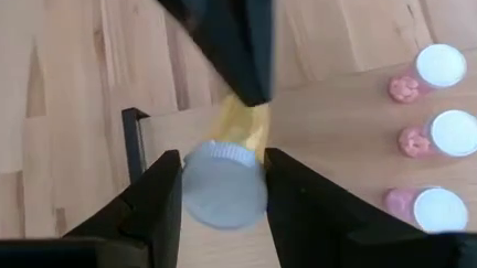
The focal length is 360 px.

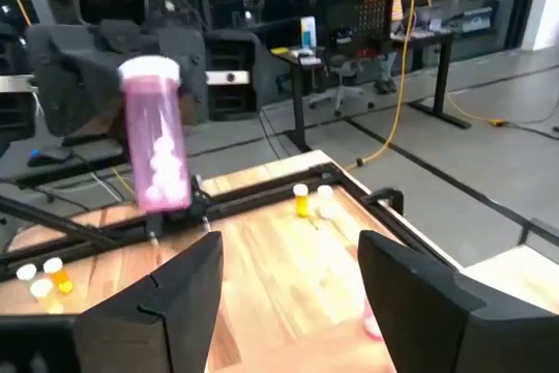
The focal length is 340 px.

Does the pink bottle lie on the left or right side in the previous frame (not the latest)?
Right
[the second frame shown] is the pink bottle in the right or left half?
Left
